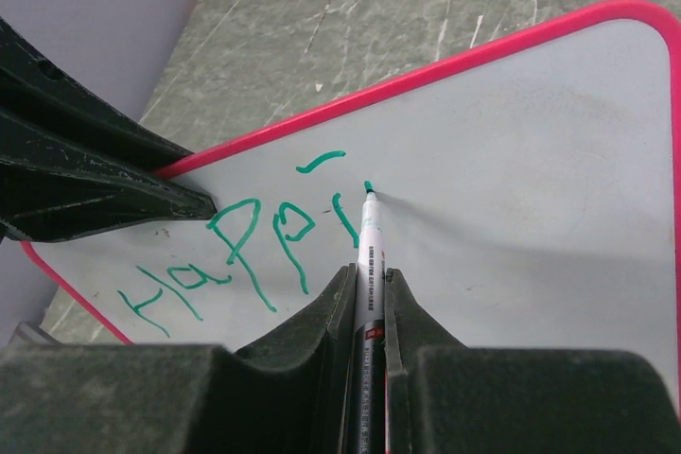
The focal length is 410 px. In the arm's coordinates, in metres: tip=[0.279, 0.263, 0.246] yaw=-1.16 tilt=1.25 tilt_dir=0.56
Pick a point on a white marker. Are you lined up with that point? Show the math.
White marker: pixel (367, 388)
Going straight down, the gripper lands at: (371, 276)
Gap right in the picture ≈ 0.019 m
Gap up in the picture ≈ -0.037 m
Picture right, in the arm's axes = (cos(yaw), sin(yaw)) = (cos(-1.16), sin(-1.16)) = (0.399, -0.917)
Picture up, in the arm's axes = (-sin(yaw), cos(yaw)) = (0.917, 0.399)
Move = gap right × picture right + gap up × picture up = 0.019 × (0.399, -0.917) + (-0.037) × (0.917, 0.399) = (-0.026, -0.032) m
Target = tip + move = (0.279, 0.263) + (-0.026, -0.032) = (0.253, 0.231) m
Length of the move = √((-0.026)² + (-0.032)²) = 0.041 m
Lined up (within 0.02 m)? 0.041 ≥ 0.02, so no
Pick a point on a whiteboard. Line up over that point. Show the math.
Whiteboard: pixel (517, 146)
Going straight down, the gripper lands at: (371, 276)
Gap right in the picture ≈ 0.055 m
Gap up in the picture ≈ 0.051 m
Picture right, in the arm's axes = (cos(yaw), sin(yaw)) = (cos(-1.16), sin(-1.16)) = (0.399, -0.917)
Picture up, in the arm's axes = (-sin(yaw), cos(yaw)) = (0.917, 0.399)
Move = gap right × picture right + gap up × picture up = 0.055 × (0.399, -0.917) + 0.051 × (0.917, 0.399) = (0.069, -0.030) m
Target = tip + move = (0.279, 0.263) + (0.069, -0.030) = (0.348, 0.233) m
Length of the move = √(0.069² + (-0.030)²) = 0.075 m
Lined up to begin with (within 0.02 m)? 0.075 ≥ 0.02, so no
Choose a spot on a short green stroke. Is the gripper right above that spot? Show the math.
Short green stroke: pixel (337, 153)
Going straight down, the gripper lands at: (371, 276)
Gap right in the picture ≈ -0.018 m
Gap up in the picture ≈ 0.056 m
Picture right, in the arm's axes = (cos(yaw), sin(yaw)) = (cos(-1.16), sin(-1.16)) = (0.399, -0.917)
Picture up, in the arm's axes = (-sin(yaw), cos(yaw)) = (0.917, 0.399)
Move = gap right × picture right + gap up × picture up = -0.018 × (0.399, -0.917) + 0.056 × (0.917, 0.399) = (0.044, 0.039) m
Target = tip + move = (0.279, 0.263) + (0.044, 0.039) = (0.323, 0.302) m
Length of the move = √(0.044² + 0.039²) = 0.059 m
Lined up (within 0.02 m)? 0.059 ≥ 0.02, so no
